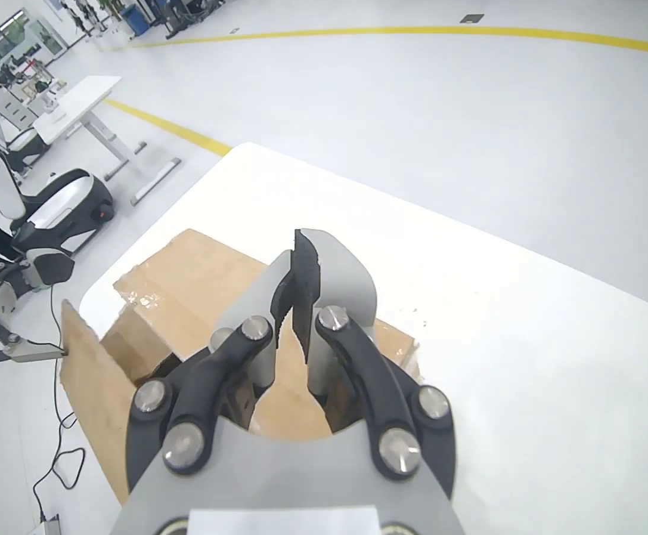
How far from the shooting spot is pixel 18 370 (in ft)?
4.762

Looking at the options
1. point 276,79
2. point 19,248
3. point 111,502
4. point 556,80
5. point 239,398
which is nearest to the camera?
point 239,398

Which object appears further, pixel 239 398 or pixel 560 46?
pixel 560 46

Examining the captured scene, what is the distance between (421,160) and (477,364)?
1.151 m

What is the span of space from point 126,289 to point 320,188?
37.1 centimetres

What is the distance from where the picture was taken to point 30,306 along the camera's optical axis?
172.0cm

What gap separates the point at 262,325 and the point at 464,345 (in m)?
0.331

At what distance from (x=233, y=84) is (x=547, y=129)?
2.279 meters

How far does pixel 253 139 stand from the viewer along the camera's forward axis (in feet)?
5.855

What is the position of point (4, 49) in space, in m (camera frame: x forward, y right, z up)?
(3.905, -5.706, 3.905)

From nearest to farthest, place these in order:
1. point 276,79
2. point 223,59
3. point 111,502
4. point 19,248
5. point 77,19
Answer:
point 111,502
point 19,248
point 276,79
point 223,59
point 77,19

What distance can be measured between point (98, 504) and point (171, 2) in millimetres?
5886

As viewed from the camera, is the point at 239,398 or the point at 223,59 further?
the point at 223,59

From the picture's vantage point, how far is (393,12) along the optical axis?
6.674 feet

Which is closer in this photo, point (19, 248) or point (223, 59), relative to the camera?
point (19, 248)

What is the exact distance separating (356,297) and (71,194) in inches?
93.35

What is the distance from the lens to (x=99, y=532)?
2.950 ft

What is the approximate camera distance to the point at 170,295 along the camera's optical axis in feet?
0.993

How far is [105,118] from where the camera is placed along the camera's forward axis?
3037 millimetres

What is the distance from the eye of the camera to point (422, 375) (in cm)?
34.9

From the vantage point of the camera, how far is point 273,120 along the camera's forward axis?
5.963 feet

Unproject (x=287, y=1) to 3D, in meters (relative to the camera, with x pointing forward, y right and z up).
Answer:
(2.992, -0.422, 3.062)

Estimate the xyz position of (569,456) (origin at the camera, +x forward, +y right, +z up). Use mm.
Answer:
(276, 234, -180)
